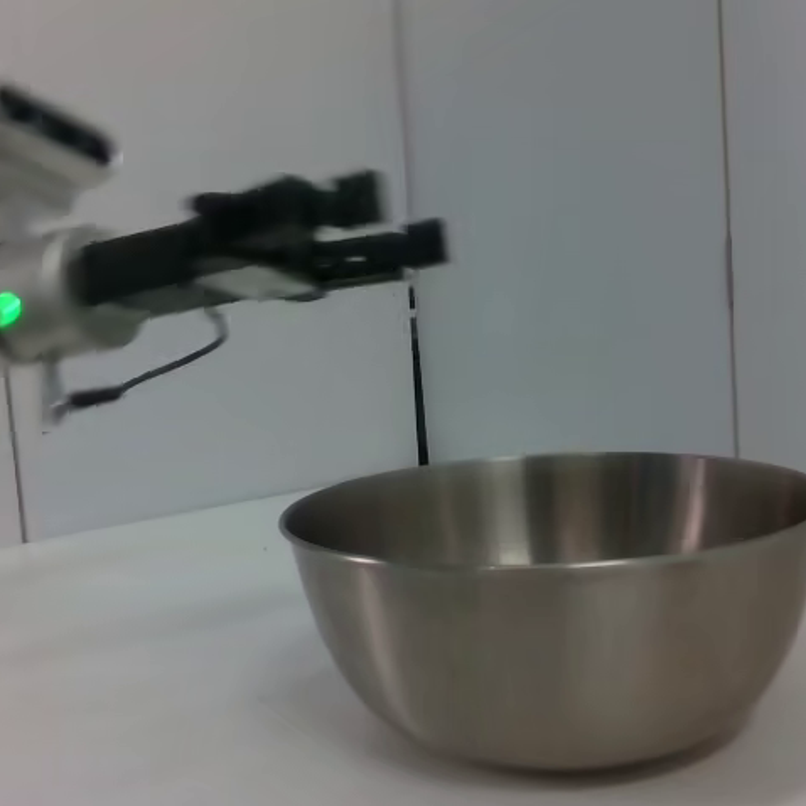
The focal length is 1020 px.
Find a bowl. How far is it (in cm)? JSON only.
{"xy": [543, 611], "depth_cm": 32.1}
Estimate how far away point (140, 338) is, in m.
0.879
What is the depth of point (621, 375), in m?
0.810
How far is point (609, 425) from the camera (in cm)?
82.9
